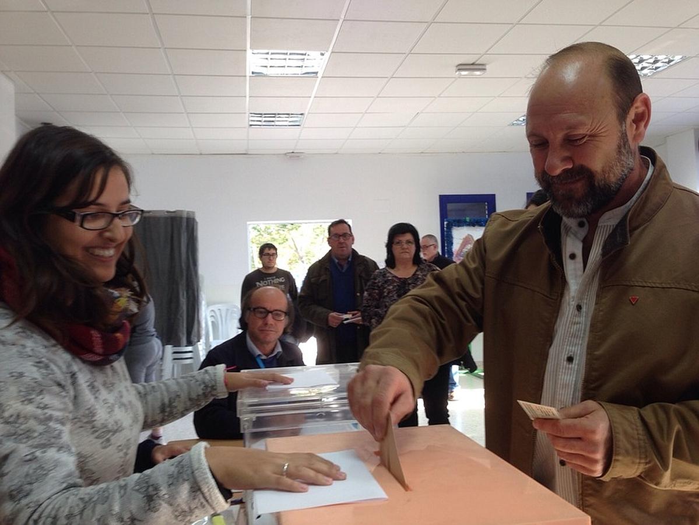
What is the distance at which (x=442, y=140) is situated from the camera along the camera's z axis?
6641mm

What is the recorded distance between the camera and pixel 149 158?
21.9 feet

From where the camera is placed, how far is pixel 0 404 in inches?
25.3

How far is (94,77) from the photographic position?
418 cm

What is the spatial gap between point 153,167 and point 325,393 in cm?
623

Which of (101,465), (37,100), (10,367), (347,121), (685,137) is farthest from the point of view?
(685,137)

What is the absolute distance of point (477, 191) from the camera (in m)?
7.41

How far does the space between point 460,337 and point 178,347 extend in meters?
3.38

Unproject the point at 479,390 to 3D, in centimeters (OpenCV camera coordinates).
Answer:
(129, 127, 539)

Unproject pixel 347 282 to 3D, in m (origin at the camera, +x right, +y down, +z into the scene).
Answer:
(-0.02, 0.14, 3.82)

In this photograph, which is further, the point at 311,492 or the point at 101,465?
the point at 101,465

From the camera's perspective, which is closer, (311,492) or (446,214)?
(311,492)

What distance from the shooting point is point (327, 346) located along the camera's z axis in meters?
3.66

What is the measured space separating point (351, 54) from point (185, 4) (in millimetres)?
1260

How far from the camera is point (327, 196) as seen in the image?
7.08 metres

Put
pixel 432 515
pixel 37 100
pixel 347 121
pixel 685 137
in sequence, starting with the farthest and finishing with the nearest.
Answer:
pixel 685 137 > pixel 347 121 > pixel 37 100 > pixel 432 515

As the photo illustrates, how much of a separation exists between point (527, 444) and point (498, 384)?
0.13m

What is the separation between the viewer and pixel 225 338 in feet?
21.9

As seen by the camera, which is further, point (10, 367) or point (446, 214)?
point (446, 214)

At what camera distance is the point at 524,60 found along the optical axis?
165 inches

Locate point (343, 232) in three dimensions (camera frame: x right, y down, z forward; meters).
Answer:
(-0.04, -0.21, 3.84)

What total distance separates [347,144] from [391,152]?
0.75m

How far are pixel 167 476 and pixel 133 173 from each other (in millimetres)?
601
